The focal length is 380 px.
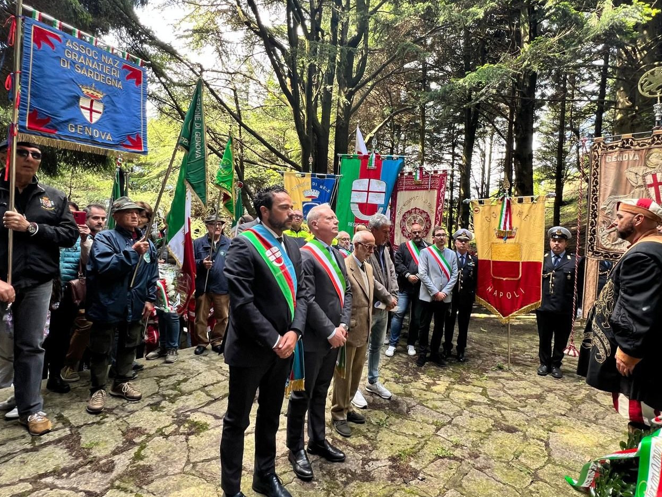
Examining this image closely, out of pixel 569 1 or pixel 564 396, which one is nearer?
pixel 564 396

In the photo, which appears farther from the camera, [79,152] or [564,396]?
[79,152]

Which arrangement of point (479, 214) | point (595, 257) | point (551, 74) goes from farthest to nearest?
point (551, 74) > point (479, 214) > point (595, 257)

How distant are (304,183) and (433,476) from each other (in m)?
5.37

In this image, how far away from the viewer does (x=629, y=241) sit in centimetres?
272

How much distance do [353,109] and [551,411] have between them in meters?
8.69

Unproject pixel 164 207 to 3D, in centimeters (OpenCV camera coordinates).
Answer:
(-624, -155, 1466)

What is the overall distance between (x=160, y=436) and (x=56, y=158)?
21.8 ft

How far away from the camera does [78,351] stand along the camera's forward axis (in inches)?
173

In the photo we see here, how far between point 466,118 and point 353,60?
14.7 ft

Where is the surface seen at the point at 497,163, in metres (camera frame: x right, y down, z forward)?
(8.81, -4.45, 19.37)

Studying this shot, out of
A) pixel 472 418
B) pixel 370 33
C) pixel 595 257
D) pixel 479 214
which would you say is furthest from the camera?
pixel 370 33

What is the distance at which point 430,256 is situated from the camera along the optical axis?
17.8 ft

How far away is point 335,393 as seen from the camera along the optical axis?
140 inches

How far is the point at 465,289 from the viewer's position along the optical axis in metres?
5.82

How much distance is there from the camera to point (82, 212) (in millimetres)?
4609

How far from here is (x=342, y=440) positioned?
10.9 feet

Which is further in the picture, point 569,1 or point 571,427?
point 569,1

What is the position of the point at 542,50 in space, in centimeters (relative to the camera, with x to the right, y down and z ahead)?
(369, -343, 632)

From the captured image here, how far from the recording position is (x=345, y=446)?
3.23 meters

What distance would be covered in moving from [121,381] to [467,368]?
4.39m

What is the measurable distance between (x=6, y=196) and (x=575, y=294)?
6.10 m

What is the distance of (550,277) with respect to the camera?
5237 millimetres
